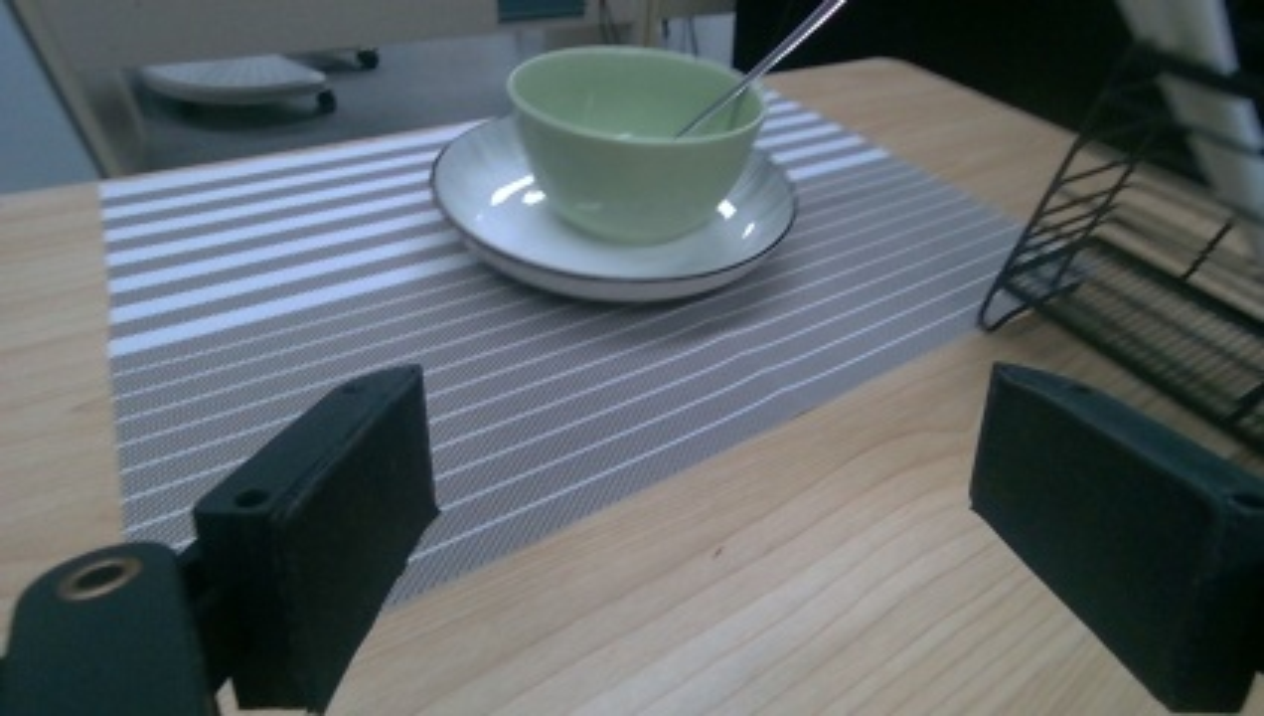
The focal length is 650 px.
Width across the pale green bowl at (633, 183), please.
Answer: roughly 99 millimetres
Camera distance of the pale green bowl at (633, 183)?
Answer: roughly 274 millimetres
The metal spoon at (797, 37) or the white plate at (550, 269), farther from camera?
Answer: the metal spoon
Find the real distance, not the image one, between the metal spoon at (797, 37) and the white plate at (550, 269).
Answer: roughly 176 millimetres
